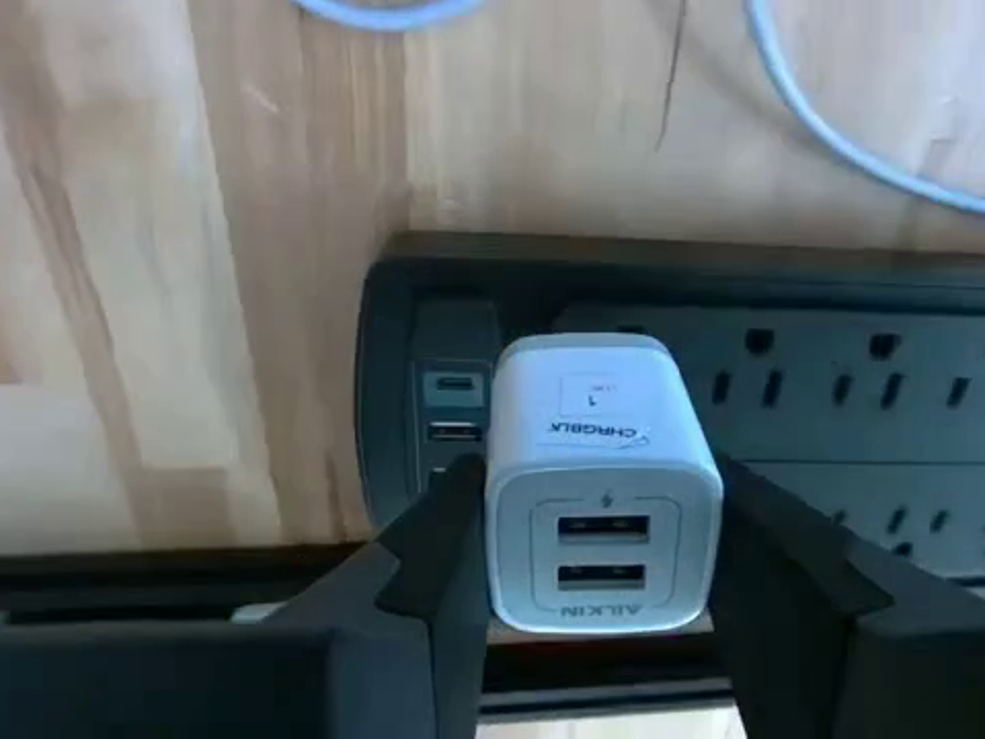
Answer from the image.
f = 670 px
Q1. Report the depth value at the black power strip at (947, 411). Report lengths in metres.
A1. ~0.167 m.

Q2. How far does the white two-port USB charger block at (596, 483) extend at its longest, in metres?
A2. ~0.046 m.

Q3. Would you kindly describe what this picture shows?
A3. A dark gripper holds a white USB charger with two ports above a black power strip on a light wooden surface, with parts of a pale blue cable near the top.

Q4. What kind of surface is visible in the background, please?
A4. A light wooden surface

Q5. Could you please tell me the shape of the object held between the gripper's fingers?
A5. A rounded-edged block

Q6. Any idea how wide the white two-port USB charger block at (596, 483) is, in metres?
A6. ~0.030 m.

